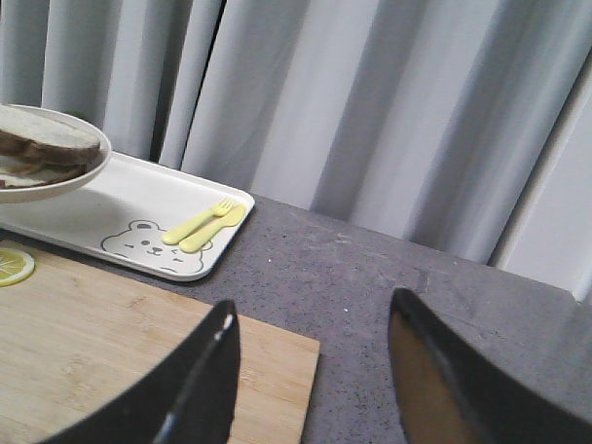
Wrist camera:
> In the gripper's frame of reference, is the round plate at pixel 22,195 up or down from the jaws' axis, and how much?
3.1 inches down.
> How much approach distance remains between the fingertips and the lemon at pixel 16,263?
11.4 inches.
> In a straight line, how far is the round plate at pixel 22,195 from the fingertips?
16.4 inches.
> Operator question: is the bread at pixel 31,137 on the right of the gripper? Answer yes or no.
No.
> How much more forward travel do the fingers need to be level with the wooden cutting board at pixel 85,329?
9.1 inches.
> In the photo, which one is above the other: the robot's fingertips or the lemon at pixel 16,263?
The lemon at pixel 16,263.
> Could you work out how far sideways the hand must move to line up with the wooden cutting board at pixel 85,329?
7.3 inches to the left.
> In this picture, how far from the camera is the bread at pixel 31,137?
18.3 inches.
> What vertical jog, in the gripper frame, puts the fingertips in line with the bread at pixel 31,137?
1.4 inches down.
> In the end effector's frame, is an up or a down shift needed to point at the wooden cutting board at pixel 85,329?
Down.
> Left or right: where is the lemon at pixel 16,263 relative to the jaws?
Left.
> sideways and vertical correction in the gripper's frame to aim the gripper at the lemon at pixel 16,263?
10.6 inches to the left; 5.4 inches down.
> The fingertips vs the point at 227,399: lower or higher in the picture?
Higher.
